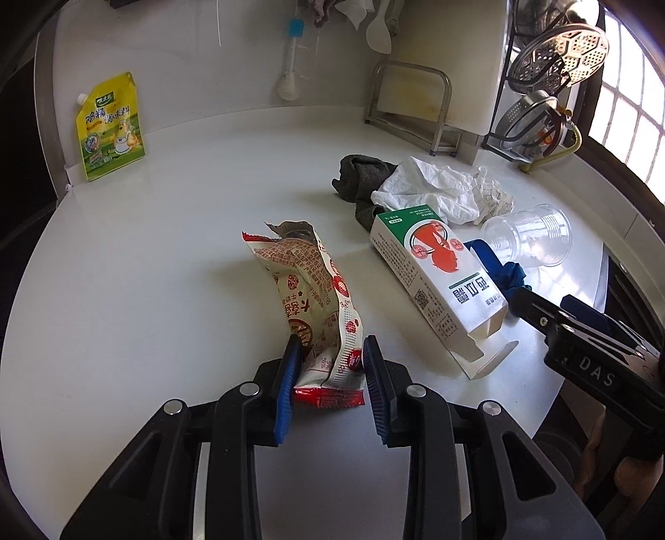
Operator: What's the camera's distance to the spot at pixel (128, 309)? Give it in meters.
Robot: 0.132 meters
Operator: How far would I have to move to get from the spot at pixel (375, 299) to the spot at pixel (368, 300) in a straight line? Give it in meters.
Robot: 0.005 meters
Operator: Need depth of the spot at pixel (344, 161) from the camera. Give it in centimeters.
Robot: 21.8 centimeters
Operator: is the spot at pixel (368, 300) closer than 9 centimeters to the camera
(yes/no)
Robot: no
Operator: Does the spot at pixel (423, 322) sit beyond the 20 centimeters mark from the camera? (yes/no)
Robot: no
